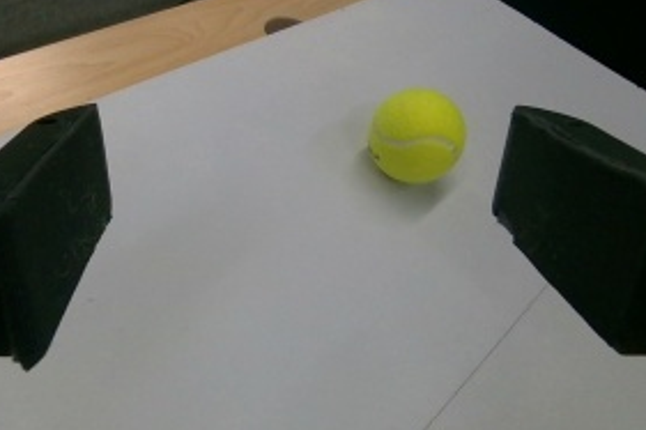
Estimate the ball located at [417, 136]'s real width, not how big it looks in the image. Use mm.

63 millimeters

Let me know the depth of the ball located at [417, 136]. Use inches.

12.7 inches

